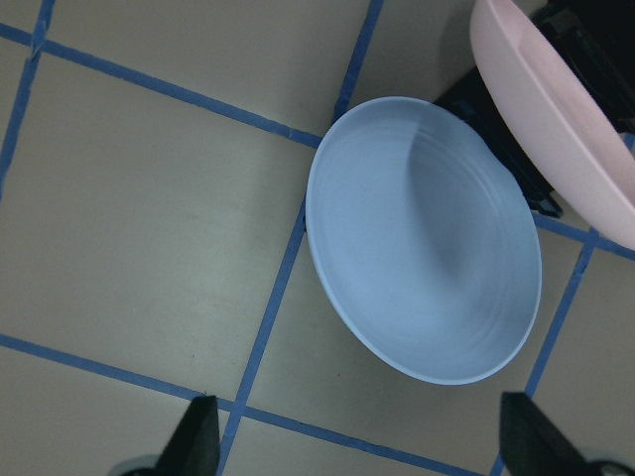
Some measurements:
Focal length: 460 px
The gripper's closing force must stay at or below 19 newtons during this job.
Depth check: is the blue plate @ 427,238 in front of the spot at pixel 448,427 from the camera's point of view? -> yes
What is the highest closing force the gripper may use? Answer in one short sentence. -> The gripper may use at most 19 newtons.
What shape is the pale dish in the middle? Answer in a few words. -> A long, rounded oval
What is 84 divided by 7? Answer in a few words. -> It is 12
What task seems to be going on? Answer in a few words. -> Handling or moving dishes
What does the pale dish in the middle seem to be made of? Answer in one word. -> Plastic
